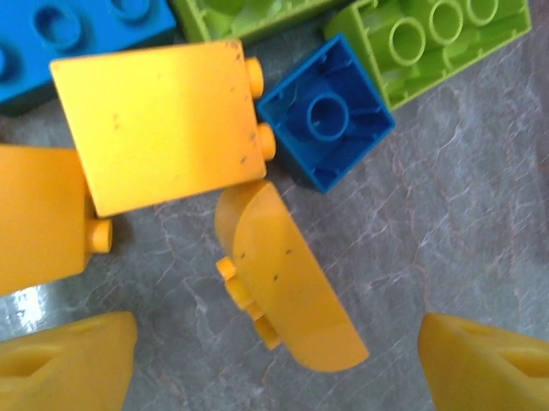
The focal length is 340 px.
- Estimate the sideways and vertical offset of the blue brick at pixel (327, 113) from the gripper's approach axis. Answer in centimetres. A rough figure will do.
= 1 to the right, 5 up
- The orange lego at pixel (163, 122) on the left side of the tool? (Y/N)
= Y.
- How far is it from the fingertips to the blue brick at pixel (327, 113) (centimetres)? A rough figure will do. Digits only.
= 6
